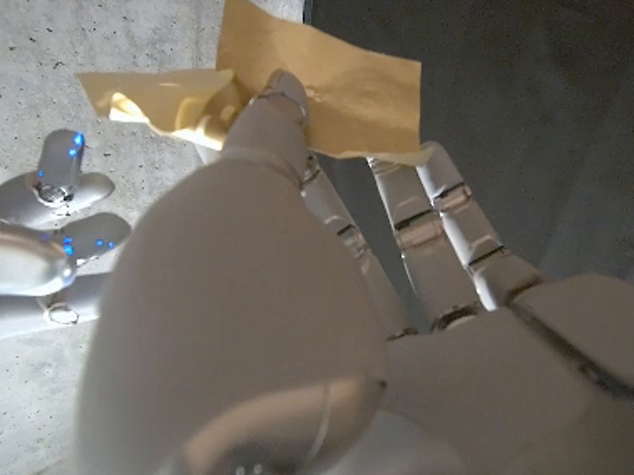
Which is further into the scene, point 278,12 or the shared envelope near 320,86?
Point 278,12.
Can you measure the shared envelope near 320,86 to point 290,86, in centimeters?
1.9 cm.
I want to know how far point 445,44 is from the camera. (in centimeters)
52.1 cm.
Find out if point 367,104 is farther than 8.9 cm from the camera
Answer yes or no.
Yes.
